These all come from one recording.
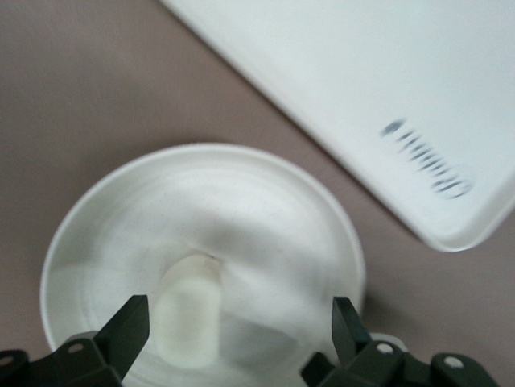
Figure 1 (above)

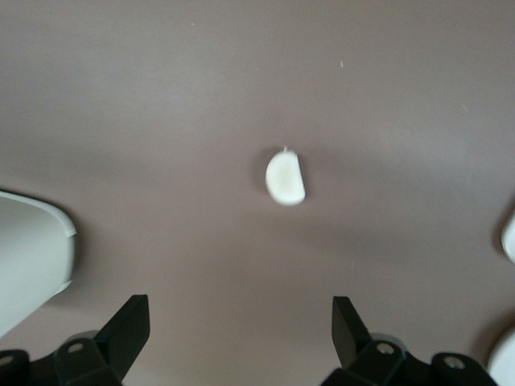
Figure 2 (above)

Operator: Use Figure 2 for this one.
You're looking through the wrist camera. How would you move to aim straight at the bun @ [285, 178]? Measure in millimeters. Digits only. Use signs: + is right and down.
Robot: (41, -65)
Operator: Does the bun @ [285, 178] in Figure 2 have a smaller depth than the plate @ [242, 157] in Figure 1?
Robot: No.
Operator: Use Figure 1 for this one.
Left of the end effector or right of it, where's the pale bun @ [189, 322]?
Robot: left
